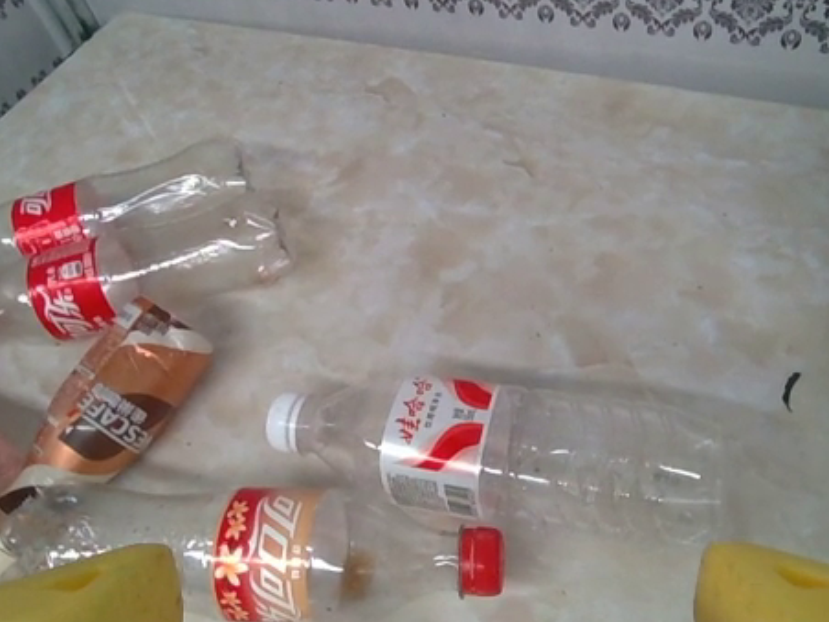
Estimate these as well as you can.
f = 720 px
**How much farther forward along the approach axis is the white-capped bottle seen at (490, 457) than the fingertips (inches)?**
7.8 in

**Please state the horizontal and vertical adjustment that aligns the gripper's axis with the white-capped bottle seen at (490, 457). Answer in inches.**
1.0 in to the right, then 5.2 in down

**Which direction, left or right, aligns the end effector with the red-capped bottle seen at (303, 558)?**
left

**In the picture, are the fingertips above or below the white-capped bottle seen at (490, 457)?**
below

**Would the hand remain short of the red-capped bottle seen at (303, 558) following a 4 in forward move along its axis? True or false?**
true

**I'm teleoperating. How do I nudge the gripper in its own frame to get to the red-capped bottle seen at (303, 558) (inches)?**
2.2 in to the left, then 6.4 in down, then 6.6 in forward

